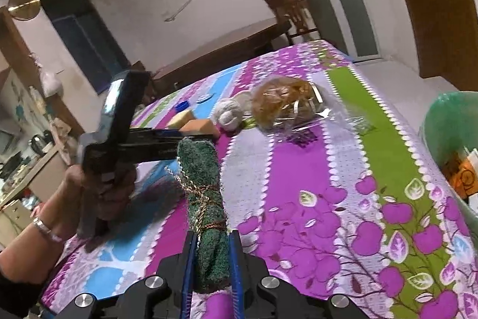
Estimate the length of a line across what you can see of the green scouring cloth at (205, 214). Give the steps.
True span ≈ 2.0 cm
Edges: (188, 216), (224, 212)
Span in pixels = √((224 − 188)² + (216 − 212)²) = 36 px
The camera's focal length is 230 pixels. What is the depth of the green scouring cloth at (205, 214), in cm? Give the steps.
Depth = focal length × true span / span in pixels = 230 × 2.0 / 36 = 12.8 cm
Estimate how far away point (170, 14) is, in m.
1.993
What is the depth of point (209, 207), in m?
0.120
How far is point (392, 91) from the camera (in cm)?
131.9
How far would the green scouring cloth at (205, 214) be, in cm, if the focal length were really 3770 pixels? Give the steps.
Depth = focal length × true span / span in pixels = 3770 × 2.0 / 36 = 209.4 cm
